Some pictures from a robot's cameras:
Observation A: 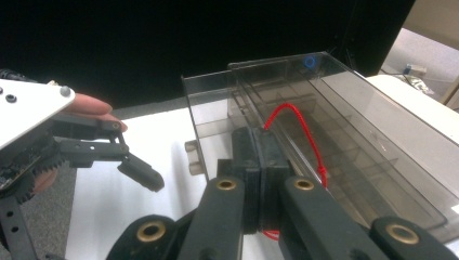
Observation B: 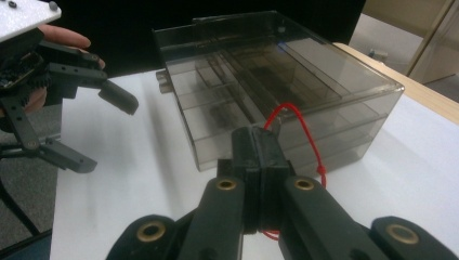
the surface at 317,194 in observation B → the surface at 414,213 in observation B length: 244 millimeters
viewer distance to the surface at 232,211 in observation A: 58 millimeters
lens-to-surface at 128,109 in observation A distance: 1303 millimeters
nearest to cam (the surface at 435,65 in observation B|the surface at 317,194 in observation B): The surface at 317,194 in observation B
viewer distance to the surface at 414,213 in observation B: 235 millimeters
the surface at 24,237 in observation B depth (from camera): 846 millimeters
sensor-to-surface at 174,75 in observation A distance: 1254 millimeters
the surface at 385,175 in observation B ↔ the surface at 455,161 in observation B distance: 98 millimeters
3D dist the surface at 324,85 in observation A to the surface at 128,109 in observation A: 1205 millimeters
